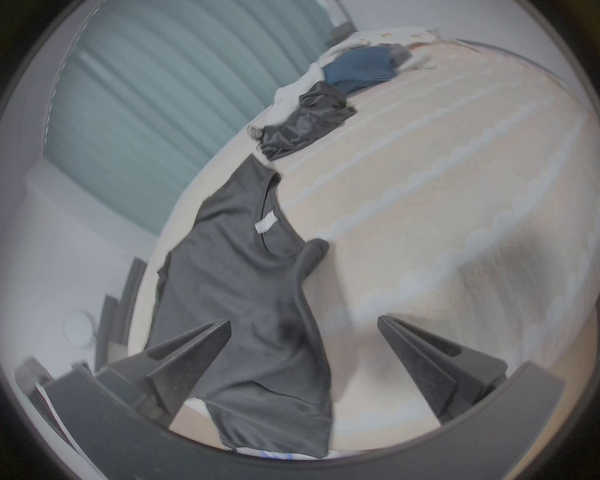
Operator: the camera and pixel (x=383, y=162) less than 9 centimetres apart? True or false?
Robot: False.
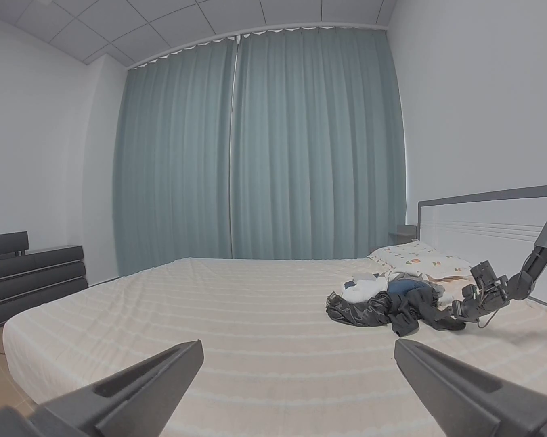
Operator: the camera and pixel (x=239, y=65) less than 300 centimetres apart? True or false?
Robot: True.
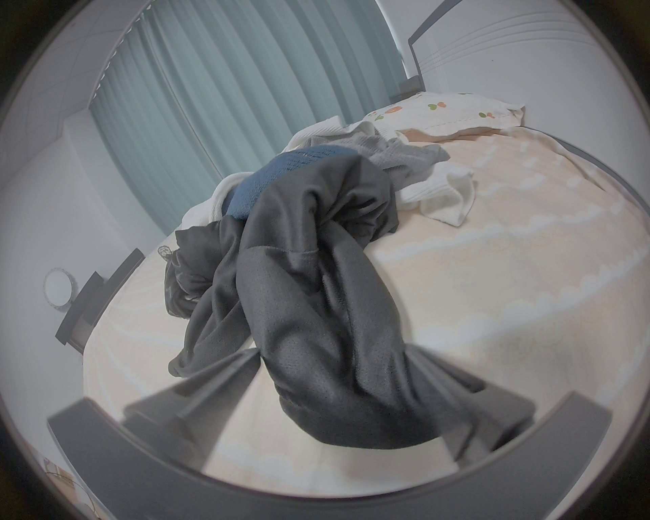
Operator: the camera and pixel (x=178, y=182) less than 350 centimetres apart? True or false?
Robot: True.
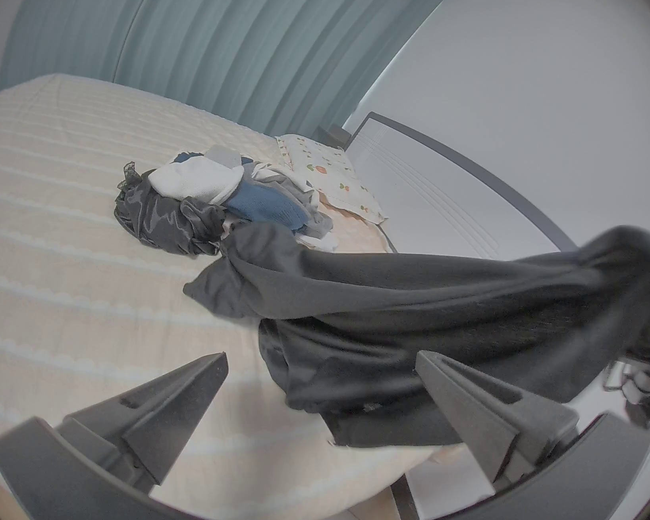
Operator: the camera and pixel (x=275, y=332) less than 50 centimetres apart? True or false?
Robot: True.
